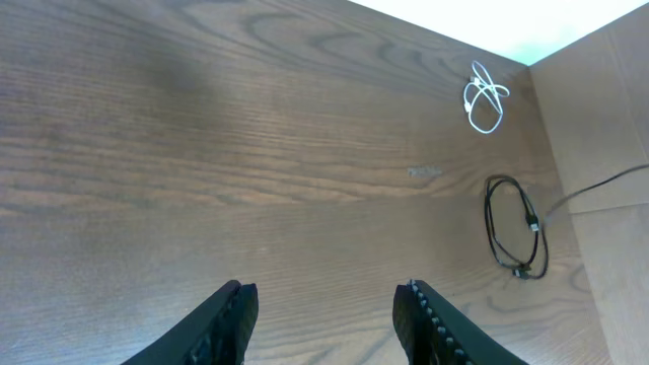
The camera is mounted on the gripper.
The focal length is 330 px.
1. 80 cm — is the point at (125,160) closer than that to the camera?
yes
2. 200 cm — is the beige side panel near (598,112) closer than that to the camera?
yes
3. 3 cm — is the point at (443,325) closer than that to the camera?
no
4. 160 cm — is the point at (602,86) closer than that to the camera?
yes
